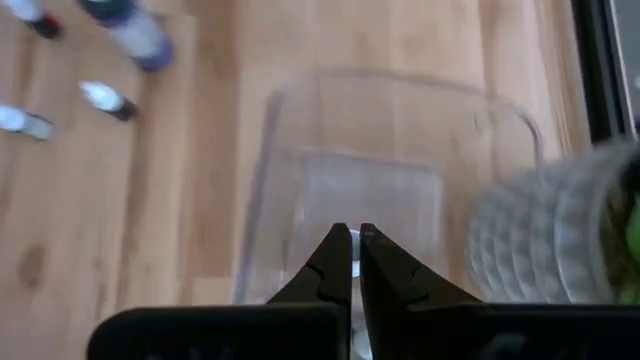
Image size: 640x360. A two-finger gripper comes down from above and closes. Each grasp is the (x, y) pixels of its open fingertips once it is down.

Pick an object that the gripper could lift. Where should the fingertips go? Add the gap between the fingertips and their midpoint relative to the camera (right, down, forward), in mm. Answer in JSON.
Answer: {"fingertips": [[85, 91], [150, 119]], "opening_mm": 58, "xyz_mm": [-165, -60, 256]}

